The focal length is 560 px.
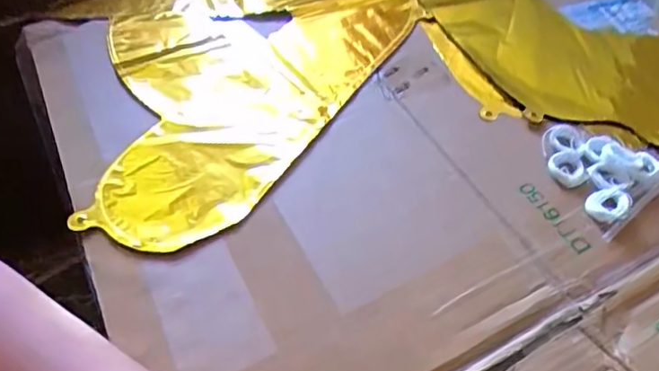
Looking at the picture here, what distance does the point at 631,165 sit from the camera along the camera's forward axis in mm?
396

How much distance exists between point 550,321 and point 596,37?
1.121ft

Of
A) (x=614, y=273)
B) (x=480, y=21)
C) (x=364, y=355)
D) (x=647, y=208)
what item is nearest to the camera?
(x=364, y=355)

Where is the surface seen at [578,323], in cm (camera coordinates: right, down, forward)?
(14.9, 8.3, 32.7)

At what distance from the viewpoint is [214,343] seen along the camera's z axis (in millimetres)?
325

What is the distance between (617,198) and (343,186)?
7.72 inches

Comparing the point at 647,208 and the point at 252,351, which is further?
the point at 647,208

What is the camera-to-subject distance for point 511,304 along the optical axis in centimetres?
33.6

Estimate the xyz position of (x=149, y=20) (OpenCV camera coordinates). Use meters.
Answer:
(-0.174, -0.161, 0.551)

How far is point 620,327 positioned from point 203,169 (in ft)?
0.959

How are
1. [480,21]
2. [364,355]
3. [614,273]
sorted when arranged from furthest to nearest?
1. [480,21]
2. [614,273]
3. [364,355]

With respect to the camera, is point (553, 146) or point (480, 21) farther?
point (480, 21)

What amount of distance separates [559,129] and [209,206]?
0.907 feet

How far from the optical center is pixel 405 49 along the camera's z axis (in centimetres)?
51.6

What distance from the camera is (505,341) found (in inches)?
12.67

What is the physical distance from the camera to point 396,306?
1.104 feet

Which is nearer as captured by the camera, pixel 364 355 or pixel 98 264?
pixel 364 355

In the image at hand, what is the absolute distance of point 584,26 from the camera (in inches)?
21.66

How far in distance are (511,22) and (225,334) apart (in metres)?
0.414

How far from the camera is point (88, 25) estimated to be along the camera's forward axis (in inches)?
21.62

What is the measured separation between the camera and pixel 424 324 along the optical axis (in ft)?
1.076

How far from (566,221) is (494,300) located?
0.089 m

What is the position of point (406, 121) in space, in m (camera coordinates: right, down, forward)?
(0.062, -0.051, 0.441)
